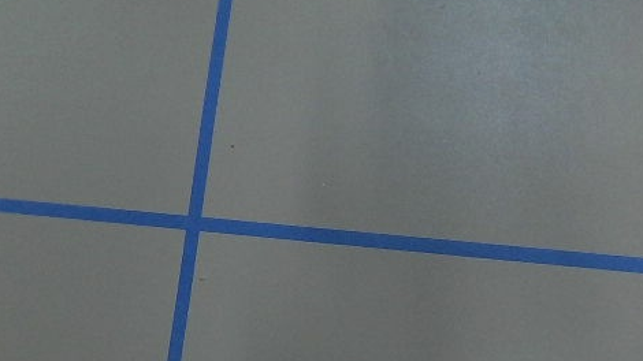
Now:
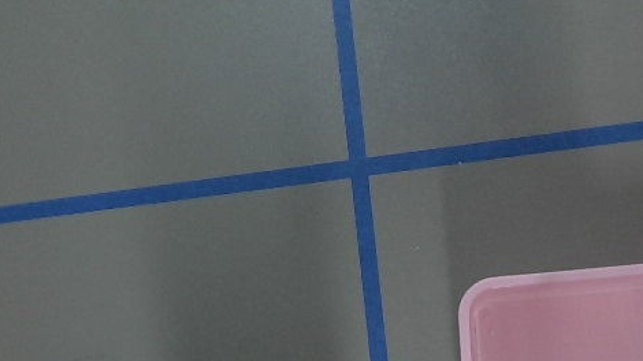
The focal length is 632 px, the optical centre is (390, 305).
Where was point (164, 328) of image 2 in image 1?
out of view
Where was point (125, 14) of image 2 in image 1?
[613, 102]
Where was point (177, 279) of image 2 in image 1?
[611, 341]
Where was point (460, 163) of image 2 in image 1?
out of view
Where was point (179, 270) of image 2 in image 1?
[615, 333]
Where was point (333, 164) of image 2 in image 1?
out of view
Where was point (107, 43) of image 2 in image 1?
[591, 123]
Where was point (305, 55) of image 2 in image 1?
out of view
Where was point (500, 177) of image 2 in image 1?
out of view
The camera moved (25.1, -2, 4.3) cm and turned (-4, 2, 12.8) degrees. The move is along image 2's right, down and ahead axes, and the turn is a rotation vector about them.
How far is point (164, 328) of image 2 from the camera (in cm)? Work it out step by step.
Match in image 1: out of view, so can't triangulate
Estimated depth ≈ 37.0 cm
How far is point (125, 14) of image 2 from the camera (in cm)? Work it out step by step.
Match in image 1: (613, 102)
Lens distortion: small
Without the rotation = (613, 102) rotated by (4, -2, -12.8) degrees = (538, 12)
Disparity in x = 538 − 125 = 413 px
Pixels from centre = 538 − 390 = 148 px
Depth = (focal length × move right − pixels from centre × move ahead) ÷ disparity = (632 × 25.1 − 148 × 4.3) ÷ 413 = (15863.2 − 636.4) ÷ 413 = 15226.8 ÷ 413 = 36.9 cm
